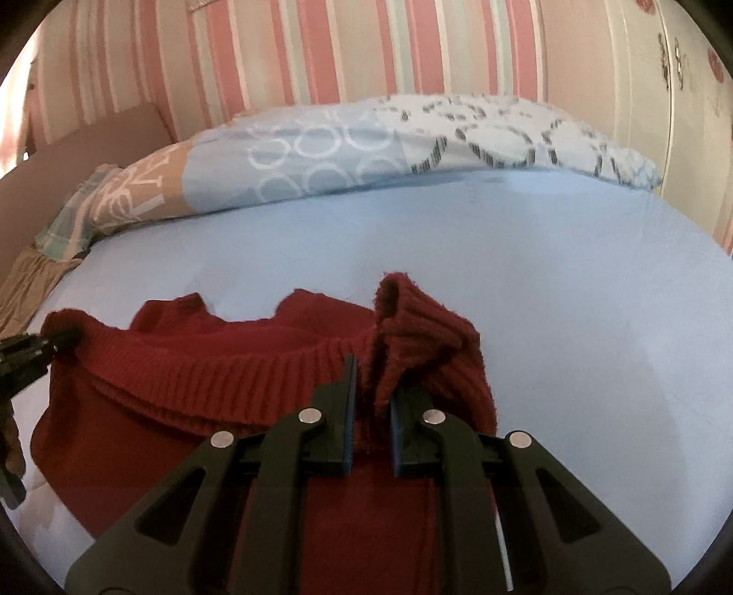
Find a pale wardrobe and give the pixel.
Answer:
(677, 92)

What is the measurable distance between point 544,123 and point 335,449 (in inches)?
31.73

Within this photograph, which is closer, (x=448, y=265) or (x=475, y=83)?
(x=448, y=265)

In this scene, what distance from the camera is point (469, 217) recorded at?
383 mm

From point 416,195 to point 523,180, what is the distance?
224 mm

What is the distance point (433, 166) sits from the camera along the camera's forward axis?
18.66 inches

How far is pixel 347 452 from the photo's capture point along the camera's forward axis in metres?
0.066

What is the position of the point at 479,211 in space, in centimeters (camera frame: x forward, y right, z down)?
(39.6, 17.2, -12.5)

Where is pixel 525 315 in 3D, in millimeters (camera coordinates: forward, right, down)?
(234, 147, 21)

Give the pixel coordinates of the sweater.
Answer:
(220, 380)

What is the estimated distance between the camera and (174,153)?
1.816 ft

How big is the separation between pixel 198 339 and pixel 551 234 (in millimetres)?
435

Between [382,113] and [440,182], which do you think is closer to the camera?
[440,182]

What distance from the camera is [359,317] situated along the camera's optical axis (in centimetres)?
23.3

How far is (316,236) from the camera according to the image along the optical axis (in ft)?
1.296

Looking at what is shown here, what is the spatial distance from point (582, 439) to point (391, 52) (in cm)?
153.8

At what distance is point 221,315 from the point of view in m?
0.287

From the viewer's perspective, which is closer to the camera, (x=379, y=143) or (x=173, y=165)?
(x=379, y=143)

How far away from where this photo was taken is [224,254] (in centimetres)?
39.8
